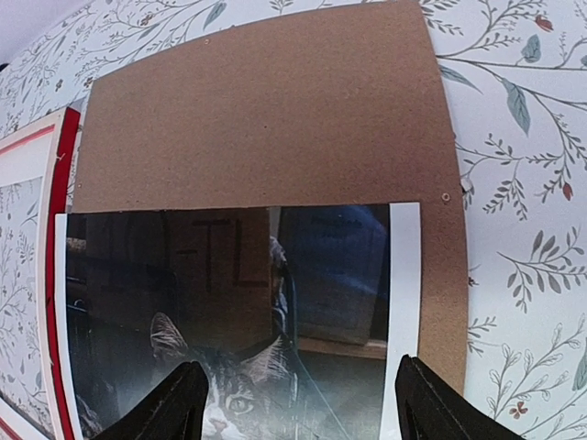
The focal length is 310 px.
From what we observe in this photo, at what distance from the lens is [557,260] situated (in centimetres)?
13.7

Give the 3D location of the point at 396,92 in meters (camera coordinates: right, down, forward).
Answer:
(0.061, -0.076, 0.171)

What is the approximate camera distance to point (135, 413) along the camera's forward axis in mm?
60

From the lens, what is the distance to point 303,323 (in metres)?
0.168

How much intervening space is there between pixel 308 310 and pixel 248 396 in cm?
7.0

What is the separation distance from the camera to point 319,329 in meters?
0.165

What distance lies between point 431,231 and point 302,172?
8.0cm

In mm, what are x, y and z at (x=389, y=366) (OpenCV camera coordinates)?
(51, 81, 152)

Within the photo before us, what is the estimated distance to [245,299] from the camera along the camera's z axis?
0.179m

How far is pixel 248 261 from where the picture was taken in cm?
18.2

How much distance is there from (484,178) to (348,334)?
0.117 m

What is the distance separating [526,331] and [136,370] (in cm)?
26.3

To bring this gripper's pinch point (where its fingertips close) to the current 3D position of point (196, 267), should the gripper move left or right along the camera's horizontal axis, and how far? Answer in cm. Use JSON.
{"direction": "left", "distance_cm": 6.4}

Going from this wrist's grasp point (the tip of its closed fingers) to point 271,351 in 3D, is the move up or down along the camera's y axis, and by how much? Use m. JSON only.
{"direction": "down", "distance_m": 0.026}

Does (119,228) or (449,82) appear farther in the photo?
(119,228)

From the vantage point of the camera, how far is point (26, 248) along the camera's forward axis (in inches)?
10.27

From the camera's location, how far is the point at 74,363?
0.695 feet

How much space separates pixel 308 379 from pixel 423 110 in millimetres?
169

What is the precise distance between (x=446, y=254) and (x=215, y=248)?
135 millimetres

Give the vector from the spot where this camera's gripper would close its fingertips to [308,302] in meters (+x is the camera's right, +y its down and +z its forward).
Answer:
(0.006, -0.006, 0.076)

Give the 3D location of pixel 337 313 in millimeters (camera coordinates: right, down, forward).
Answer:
(23, 52, 164)

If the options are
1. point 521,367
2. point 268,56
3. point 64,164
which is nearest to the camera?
point 521,367

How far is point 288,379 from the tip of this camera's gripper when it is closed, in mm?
84

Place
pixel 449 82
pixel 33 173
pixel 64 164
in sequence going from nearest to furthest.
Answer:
pixel 449 82, pixel 64 164, pixel 33 173

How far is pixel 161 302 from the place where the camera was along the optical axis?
0.194 meters

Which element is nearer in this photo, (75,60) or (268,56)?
(268,56)

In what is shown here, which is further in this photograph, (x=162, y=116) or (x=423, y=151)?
(x=162, y=116)
